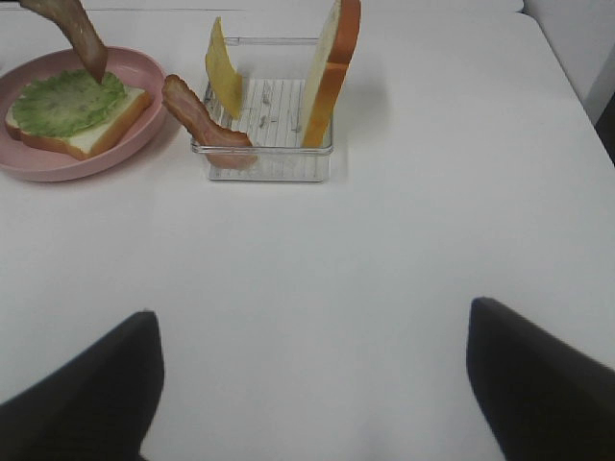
Question: What is the depth value of the spot at pixel (232, 84)?
Answer: Roughly 543 millimetres

Question: What is the depth value of the spot at pixel (526, 79)?
Answer: Roughly 574 millimetres

Question: What is the depth value of the spot at pixel (568, 219)?
Answer: Roughly 439 millimetres

